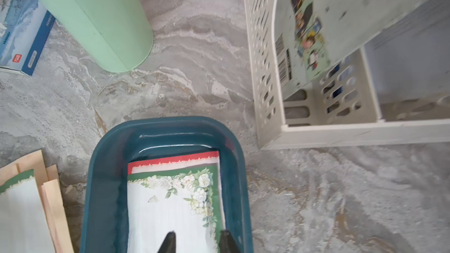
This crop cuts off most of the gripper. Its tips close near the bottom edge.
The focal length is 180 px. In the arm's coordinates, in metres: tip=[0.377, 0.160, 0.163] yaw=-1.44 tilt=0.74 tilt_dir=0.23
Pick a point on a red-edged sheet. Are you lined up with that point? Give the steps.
Red-edged sheet: at (174, 160)
Spot straight below the gripper: (212, 213)
Error right in the image ≈ -0.049 m
Error up in the image ≈ 0.063 m
Image right, in the arm's axes = (cos(yaw), sin(yaw)) = (cos(-1.44), sin(-1.44)) = (0.130, -0.991)
Image up, in the arm's axes = (-sin(yaw), cos(yaw)) = (0.991, 0.130)
Move = error right × image right + error up × image up = -0.049 × (0.130, -0.991) + 0.063 × (0.991, 0.130) = (0.056, 0.057) m
New position = tip + move = (0.377, 0.160) + (0.056, 0.057) = (0.433, 0.217) m
Length of the move = √(0.056² + 0.057²) = 0.080 m
Lined up (within 0.02 m)? 0.080 ≥ 0.02, so no
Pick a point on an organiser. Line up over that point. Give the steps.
Organiser: at (266, 89)
Spot straight below the gripper: (212, 213)
Error right in the image ≈ 0.067 m
Error up in the image ≈ 0.130 m
Image right, in the arm's axes = (cos(yaw), sin(yaw)) = (cos(-1.44), sin(-1.44)) = (0.130, -0.991)
Image up, in the arm's axes = (-sin(yaw), cos(yaw)) = (0.991, 0.130)
Move = error right × image right + error up × image up = 0.067 × (0.130, -0.991) + 0.130 × (0.991, 0.130) = (0.138, -0.049) m
New position = tip + move = (0.377, 0.160) + (0.138, -0.049) = (0.515, 0.111) m
Length of the move = √(0.138² + (-0.049)²) = 0.146 m
Lined up already (within 0.02 m)? 0.146 ≥ 0.02, so no
